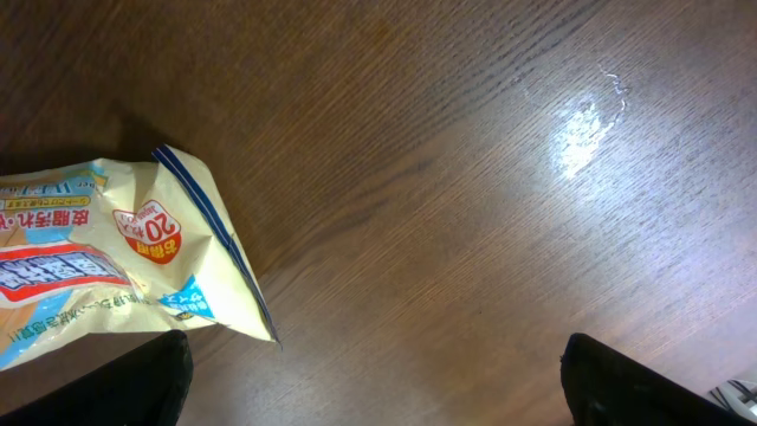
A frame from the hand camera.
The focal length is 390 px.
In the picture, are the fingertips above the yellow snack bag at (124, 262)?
No.
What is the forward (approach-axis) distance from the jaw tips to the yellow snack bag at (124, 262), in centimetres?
The yellow snack bag at (124, 262) is 9.0 centimetres ahead.
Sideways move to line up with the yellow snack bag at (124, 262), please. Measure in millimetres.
From here, 126 millimetres left.
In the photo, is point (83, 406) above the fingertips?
No.
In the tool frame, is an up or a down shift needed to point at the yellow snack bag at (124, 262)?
In the gripper frame, the vertical direction toward the yellow snack bag at (124, 262) is down.
